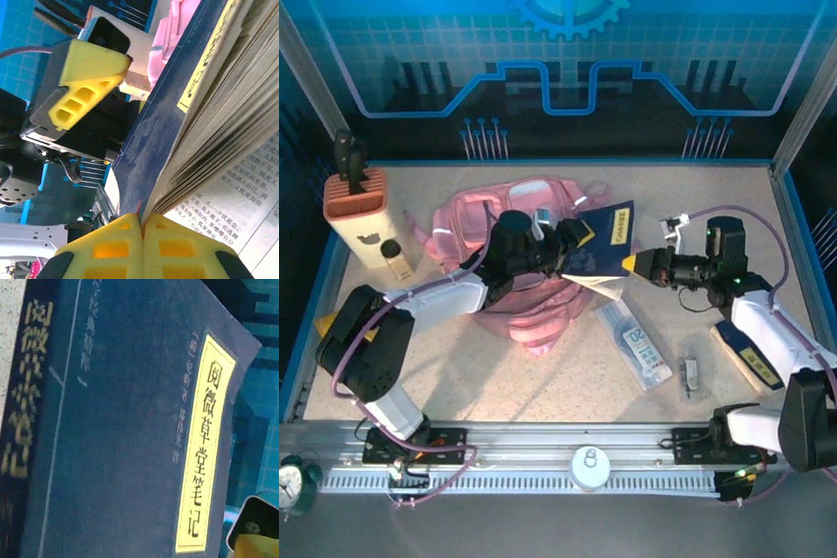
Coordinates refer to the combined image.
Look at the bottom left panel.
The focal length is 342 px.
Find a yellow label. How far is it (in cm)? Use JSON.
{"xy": [204, 445], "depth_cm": 12.5}
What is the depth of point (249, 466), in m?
0.629
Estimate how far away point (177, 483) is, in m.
0.111
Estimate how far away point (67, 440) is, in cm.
6.5
